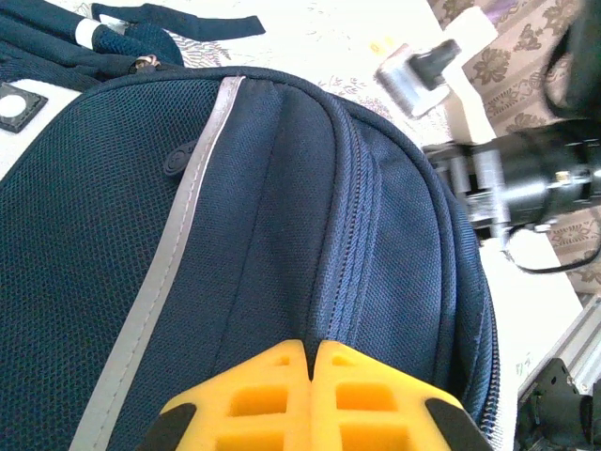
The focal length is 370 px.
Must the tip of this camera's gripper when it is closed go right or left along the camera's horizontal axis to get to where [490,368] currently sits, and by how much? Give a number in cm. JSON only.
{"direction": "right", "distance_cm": 5.3}

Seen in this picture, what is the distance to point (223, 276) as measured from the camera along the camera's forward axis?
120 mm

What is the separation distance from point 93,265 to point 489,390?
13.6cm

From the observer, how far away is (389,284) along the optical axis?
11.3 cm

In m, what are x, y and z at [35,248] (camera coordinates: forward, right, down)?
(0.136, -0.101, 0.008)

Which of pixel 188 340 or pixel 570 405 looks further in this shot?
pixel 570 405

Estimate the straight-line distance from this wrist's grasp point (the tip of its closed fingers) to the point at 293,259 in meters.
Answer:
0.029

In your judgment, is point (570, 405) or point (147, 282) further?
point (570, 405)

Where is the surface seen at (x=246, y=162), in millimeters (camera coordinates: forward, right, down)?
(131, -20, -23)

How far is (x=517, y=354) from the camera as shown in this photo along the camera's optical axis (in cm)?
51.1

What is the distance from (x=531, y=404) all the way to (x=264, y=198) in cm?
52.3

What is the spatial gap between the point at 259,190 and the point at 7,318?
0.098 meters

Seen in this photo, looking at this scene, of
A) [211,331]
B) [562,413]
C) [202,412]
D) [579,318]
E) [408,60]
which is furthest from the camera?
[579,318]

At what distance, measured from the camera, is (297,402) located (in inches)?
2.53

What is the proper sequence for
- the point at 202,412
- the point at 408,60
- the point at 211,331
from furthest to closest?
1. the point at 408,60
2. the point at 211,331
3. the point at 202,412

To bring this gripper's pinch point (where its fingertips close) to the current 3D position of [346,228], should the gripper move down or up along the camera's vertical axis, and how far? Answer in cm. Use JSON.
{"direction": "up", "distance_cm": 3.4}

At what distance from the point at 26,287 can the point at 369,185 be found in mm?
126

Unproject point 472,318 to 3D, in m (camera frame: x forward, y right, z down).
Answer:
(0.112, 0.052, 0.029)

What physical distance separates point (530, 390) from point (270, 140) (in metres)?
0.536

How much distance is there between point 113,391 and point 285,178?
87 mm

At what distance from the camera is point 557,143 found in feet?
0.685

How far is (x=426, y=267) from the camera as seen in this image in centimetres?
11.7

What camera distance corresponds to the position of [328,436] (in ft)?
0.180

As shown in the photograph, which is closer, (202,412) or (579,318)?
(202,412)

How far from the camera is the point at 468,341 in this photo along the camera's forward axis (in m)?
0.110

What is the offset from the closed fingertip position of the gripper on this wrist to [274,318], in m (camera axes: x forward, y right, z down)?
(0.015, -0.010, -0.007)

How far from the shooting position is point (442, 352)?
0.363ft
